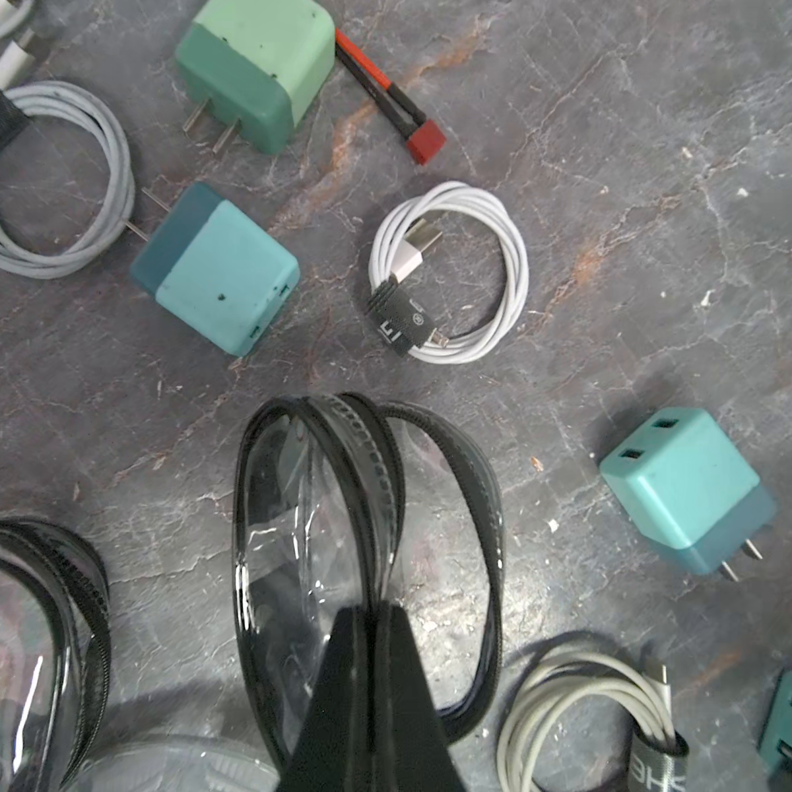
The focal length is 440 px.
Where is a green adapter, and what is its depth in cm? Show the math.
Location: (257, 47)
Edge pixels: (183, 77), (327, 77)
Size in the image = 327 - 183 = 144 px
Real size ≈ 5.3 cm
Distance = focal length * real size / size in the image = 440 * 5.3 / 144 = 16.2 cm
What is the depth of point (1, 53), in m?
0.174
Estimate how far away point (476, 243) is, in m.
0.187
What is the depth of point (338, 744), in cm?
6.1
